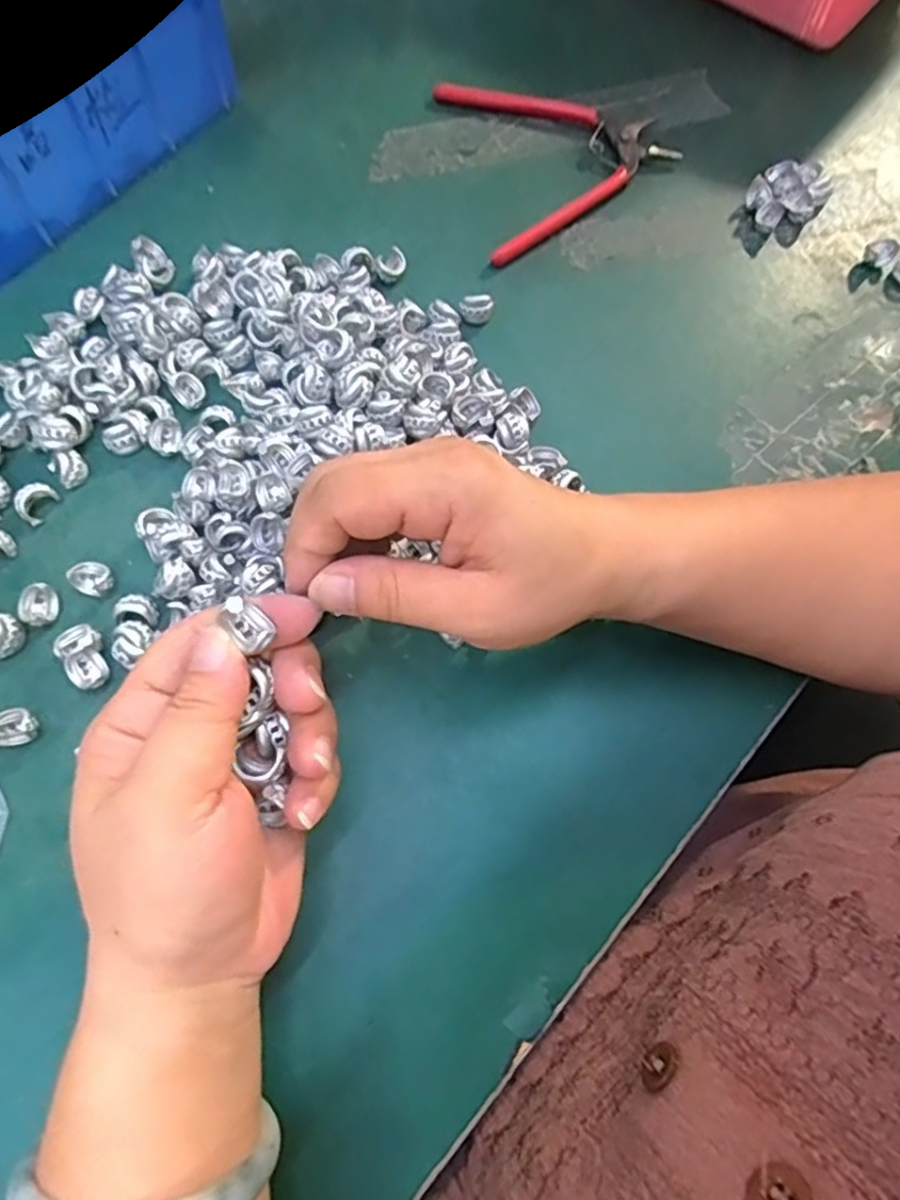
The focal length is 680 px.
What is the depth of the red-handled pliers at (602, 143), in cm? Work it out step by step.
Edge pixels: (432, 90), (682, 158)
Real size across the view ≈ 15.2 cm
Apparent size = sqrt((682 - 432)^2 + (158 - 90)^2) = 259 px
Depth = focal length * real size / apparent size = 680 * 15.2 / 259 = 39.9 cm
